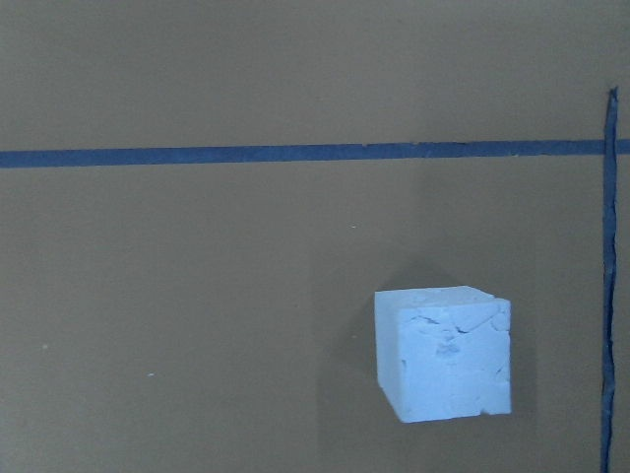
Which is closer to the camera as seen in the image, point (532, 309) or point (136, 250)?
point (136, 250)

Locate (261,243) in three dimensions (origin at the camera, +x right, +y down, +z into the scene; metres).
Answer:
(-0.035, 0.003, 0.294)

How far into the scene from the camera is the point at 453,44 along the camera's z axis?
29.7 cm

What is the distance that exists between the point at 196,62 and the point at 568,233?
268mm

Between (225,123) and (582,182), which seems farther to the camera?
(582,182)

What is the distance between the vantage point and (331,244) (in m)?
0.297

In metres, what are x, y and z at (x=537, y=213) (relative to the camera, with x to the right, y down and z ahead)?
(0.150, -0.017, 0.308)

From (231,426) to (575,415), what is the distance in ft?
0.774

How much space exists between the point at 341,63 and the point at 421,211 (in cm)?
10.8

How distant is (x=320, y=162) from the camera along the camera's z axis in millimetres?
294

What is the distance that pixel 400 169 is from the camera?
299 mm

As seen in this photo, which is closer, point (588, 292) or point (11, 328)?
point (11, 328)

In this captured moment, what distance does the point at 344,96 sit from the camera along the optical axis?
293 mm

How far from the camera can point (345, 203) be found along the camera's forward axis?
11.69 inches

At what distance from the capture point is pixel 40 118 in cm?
27.8

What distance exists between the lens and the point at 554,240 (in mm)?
310

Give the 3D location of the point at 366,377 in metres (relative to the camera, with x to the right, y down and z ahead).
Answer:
(0.034, 0.092, 0.304)

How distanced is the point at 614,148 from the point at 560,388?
0.169 meters

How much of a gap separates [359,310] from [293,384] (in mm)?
65

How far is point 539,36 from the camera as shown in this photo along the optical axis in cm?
30.2

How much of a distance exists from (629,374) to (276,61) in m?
0.322
